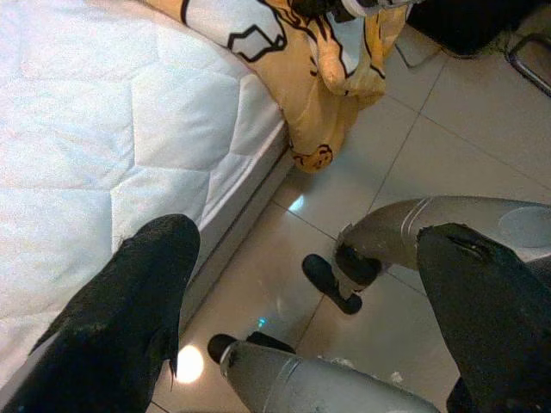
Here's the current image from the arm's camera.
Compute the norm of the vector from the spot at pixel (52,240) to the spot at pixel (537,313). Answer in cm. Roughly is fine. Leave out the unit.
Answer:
32
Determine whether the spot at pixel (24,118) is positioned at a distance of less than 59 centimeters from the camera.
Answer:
yep
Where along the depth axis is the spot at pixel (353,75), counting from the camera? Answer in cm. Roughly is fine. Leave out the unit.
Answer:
46
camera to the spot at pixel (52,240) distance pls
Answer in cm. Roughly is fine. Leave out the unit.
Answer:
28
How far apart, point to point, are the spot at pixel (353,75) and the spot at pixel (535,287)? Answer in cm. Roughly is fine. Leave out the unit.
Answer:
44
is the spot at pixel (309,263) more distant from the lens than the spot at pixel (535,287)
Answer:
yep
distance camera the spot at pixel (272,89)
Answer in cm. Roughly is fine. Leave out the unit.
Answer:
41
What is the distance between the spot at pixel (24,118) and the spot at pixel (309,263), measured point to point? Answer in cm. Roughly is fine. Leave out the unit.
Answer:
68
